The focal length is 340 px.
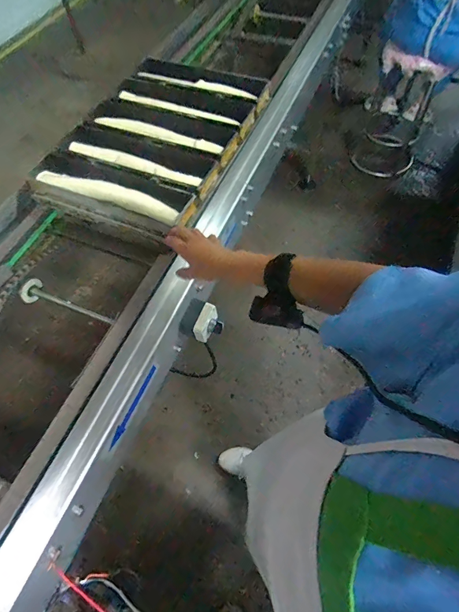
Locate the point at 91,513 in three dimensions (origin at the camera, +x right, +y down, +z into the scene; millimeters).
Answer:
(-225, 337, 553)

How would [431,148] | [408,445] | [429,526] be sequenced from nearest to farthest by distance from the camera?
[429,526]
[408,445]
[431,148]

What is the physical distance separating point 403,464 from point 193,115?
864mm

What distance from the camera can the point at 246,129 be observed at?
2.738 ft

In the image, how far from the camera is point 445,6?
1236 millimetres

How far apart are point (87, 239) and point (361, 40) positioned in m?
1.953

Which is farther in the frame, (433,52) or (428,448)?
(433,52)

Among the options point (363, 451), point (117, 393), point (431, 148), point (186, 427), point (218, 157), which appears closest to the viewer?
point (363, 451)

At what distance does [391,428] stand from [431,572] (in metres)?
0.081

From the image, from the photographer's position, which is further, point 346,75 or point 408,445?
point 346,75

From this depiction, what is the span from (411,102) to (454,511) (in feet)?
6.787

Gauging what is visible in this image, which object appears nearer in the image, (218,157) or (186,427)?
(218,157)

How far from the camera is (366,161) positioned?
2164 mm

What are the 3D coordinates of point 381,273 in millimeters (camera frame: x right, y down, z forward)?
(172, -37, 387)

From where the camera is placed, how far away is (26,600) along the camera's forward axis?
58.4cm

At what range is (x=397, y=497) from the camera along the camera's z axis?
7.71 inches

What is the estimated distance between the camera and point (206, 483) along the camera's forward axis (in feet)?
4.246

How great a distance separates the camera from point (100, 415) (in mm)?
643

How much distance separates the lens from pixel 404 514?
188mm

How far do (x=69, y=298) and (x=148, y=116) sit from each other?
515mm

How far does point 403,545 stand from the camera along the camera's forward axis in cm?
18.1

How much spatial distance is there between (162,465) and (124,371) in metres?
0.772

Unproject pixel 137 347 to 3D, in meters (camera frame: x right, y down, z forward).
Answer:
(-0.190, 0.084, 0.702)
